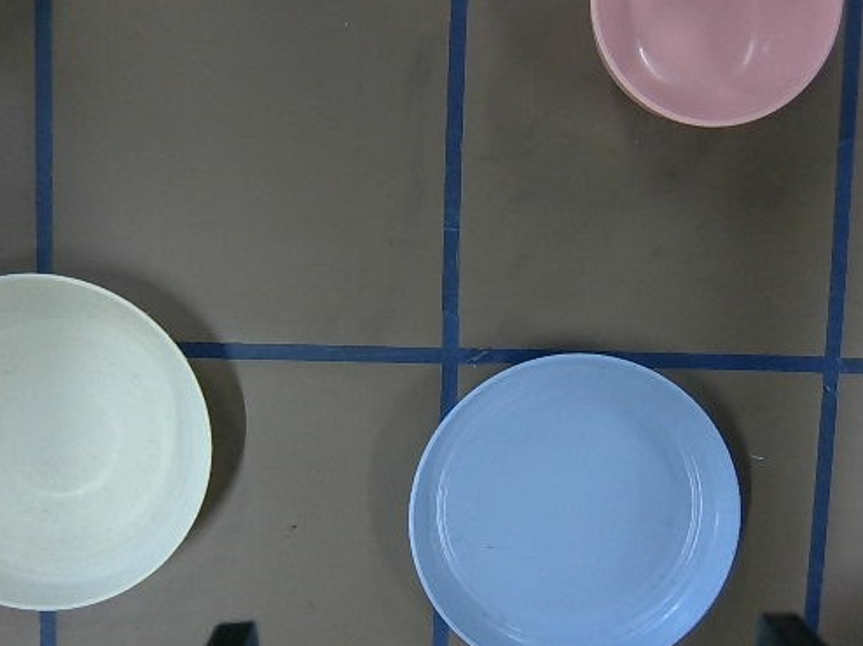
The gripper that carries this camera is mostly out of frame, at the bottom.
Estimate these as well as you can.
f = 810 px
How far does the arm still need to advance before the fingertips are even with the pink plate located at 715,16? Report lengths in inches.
approx. 13.5 in

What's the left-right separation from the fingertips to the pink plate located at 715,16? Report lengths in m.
0.148 m to the right

